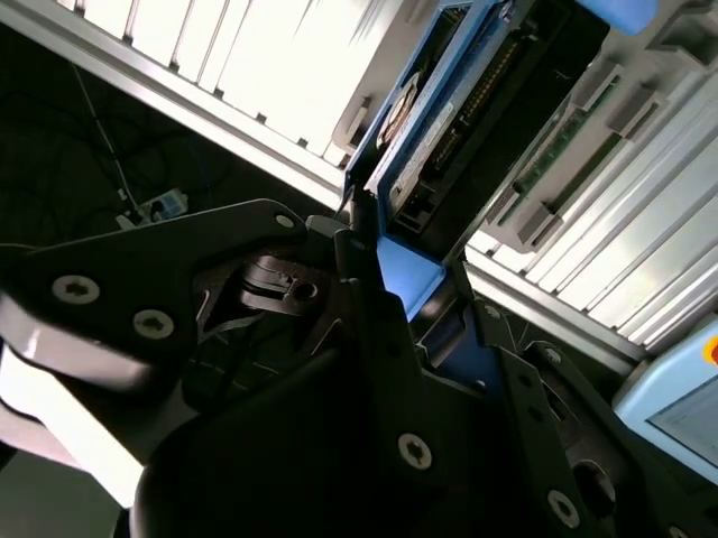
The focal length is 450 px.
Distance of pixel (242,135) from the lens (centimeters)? 38.4
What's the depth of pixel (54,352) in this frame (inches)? 2.5
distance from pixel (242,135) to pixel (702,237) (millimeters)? 418
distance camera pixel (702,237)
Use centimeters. 39.3
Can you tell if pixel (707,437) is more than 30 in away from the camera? no
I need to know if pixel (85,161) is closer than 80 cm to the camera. no
